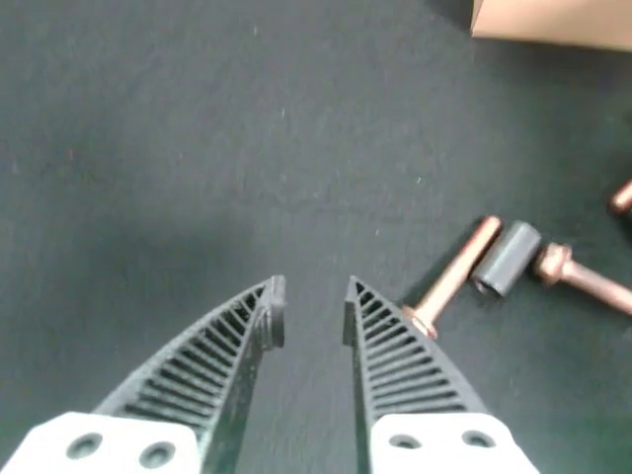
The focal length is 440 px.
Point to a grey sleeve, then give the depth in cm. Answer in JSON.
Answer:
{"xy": [508, 260], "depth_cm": 20.4}

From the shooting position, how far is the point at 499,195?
0.228 metres

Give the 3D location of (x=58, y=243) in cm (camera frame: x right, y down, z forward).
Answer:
(-14.0, 0.3, 24.3)

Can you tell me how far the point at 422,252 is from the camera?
22.3 centimetres

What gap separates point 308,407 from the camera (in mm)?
203

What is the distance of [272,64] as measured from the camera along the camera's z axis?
270 millimetres

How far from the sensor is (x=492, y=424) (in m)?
0.077

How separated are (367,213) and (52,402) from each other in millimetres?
179

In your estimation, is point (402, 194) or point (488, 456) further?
point (402, 194)

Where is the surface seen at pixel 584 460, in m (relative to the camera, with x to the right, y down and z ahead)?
(0.112, 0.093, 0.186)

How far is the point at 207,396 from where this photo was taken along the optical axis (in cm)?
8.6

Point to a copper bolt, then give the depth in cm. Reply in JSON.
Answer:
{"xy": [455, 274], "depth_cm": 20.9}

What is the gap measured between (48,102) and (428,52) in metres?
0.232

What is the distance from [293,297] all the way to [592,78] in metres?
0.202

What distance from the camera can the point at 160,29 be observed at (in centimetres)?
28.8

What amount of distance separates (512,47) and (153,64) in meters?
0.215

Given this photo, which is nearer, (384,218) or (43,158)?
(384,218)

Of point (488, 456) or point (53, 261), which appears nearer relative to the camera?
point (488, 456)

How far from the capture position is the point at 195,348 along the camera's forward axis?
0.097m
